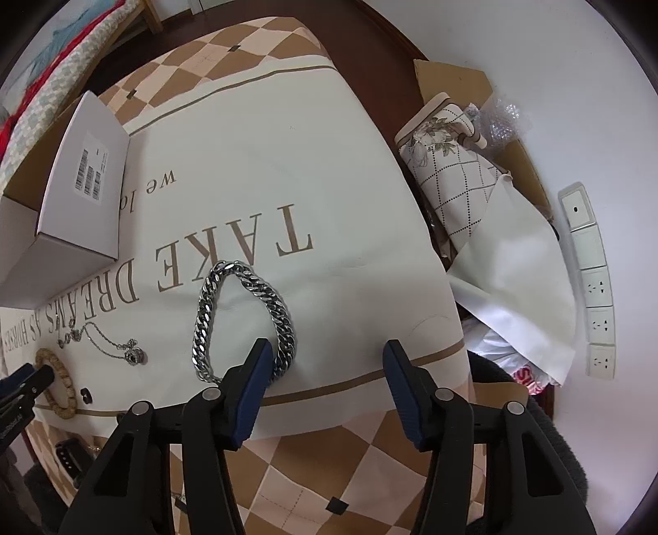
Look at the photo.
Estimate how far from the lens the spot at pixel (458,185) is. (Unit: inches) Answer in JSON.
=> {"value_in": 15.6}
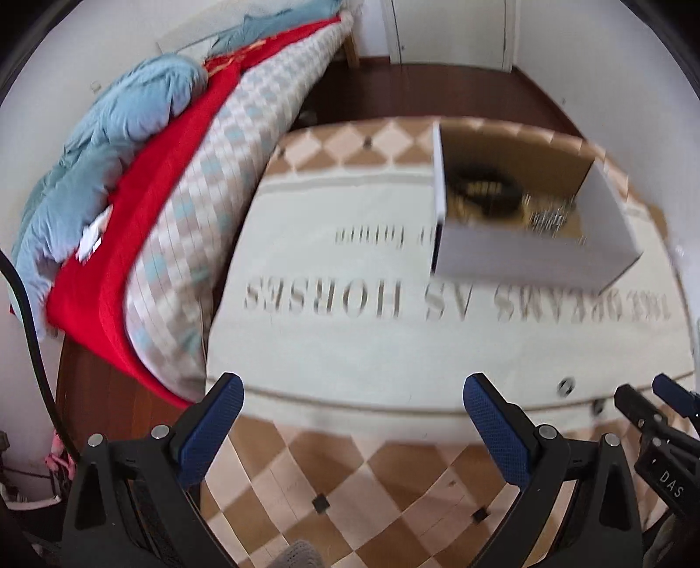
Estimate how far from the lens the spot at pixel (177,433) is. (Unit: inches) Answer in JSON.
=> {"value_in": 2.5}
